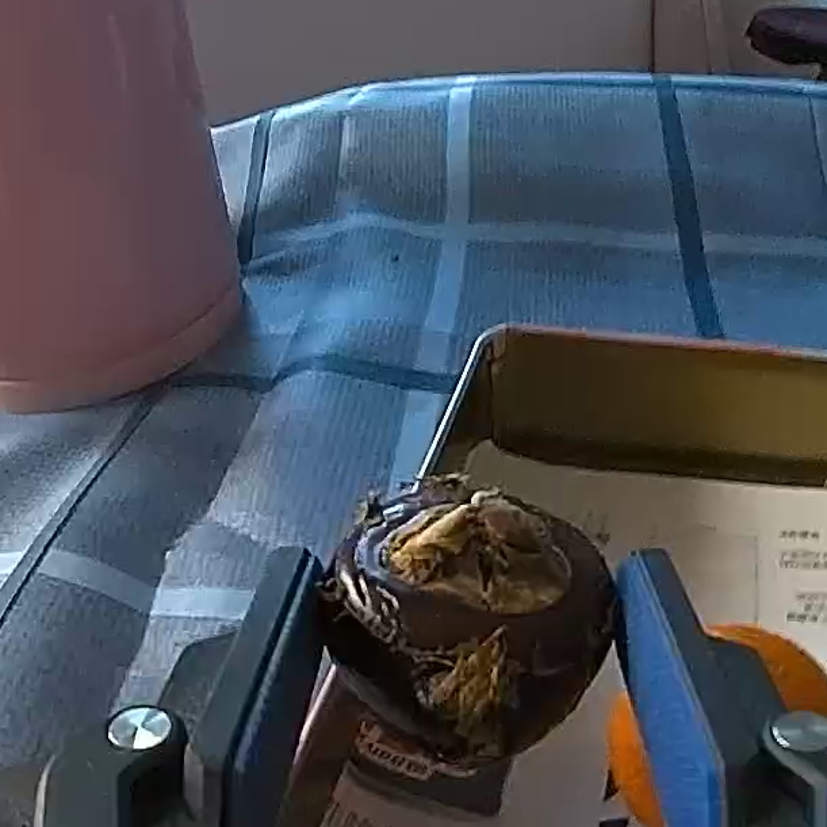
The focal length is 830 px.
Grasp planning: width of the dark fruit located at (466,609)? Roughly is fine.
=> Approx. 4 centimeters.
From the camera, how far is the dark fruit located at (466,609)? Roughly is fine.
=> Approx. 11 centimeters.
